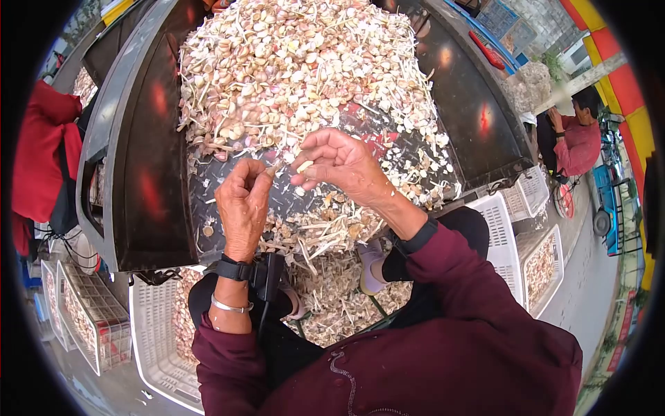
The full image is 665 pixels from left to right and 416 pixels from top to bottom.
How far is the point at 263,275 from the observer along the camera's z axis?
26.3 centimetres

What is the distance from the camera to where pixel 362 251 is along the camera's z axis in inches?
30.09

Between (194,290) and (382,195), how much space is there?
35.2 cm

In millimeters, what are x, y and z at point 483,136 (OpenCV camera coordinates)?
(335, -158, 383)

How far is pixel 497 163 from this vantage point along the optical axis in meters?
0.370

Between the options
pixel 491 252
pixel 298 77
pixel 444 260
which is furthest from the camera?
pixel 491 252

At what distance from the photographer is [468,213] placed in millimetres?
387

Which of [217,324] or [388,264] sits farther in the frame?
[388,264]

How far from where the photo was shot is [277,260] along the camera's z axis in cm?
28.7

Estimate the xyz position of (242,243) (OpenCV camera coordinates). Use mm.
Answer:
(-119, 47, 247)

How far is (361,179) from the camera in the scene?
26.7 centimetres

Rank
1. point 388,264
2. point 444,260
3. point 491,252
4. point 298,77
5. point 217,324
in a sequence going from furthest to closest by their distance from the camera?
1. point 491,252
2. point 388,264
3. point 298,77
4. point 444,260
5. point 217,324

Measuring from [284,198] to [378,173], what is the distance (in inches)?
8.68

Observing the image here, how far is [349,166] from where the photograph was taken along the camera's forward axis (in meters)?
0.274

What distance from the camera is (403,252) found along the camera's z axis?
0.340 metres

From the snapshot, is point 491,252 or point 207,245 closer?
point 207,245

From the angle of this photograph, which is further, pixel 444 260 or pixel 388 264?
pixel 388 264

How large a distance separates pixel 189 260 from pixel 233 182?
223 millimetres

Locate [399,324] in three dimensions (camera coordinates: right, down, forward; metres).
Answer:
(0.126, 0.241, 0.371)

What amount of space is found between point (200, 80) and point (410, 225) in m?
0.511

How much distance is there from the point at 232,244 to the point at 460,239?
0.328m

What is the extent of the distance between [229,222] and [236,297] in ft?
0.327

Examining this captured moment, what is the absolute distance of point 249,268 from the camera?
10.09 inches
